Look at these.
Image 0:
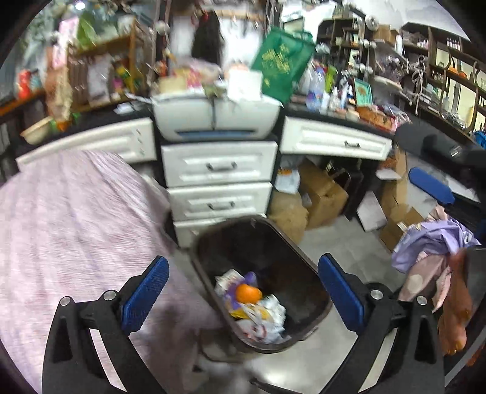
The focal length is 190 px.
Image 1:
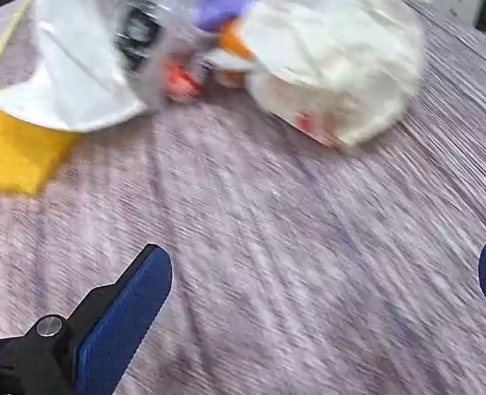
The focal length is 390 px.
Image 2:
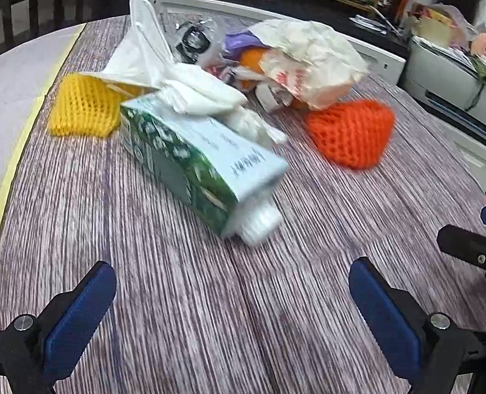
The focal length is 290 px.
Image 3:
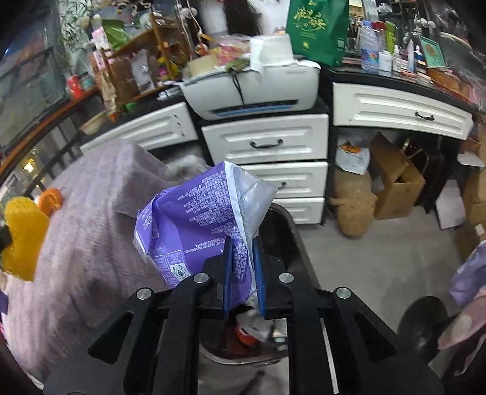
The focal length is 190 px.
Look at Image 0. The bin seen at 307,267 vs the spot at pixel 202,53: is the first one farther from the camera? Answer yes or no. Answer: no
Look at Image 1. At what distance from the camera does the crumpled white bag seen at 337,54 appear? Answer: about 0.186 meters
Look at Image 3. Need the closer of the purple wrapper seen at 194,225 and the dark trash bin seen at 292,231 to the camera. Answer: the purple wrapper
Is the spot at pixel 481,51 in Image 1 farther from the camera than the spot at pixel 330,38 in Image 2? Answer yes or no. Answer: yes
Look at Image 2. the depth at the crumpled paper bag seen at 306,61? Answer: about 0.229 meters
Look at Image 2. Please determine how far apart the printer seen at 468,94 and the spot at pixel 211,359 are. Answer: about 0.766 meters
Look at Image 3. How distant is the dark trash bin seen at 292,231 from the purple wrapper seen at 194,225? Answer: about 0.232 meters
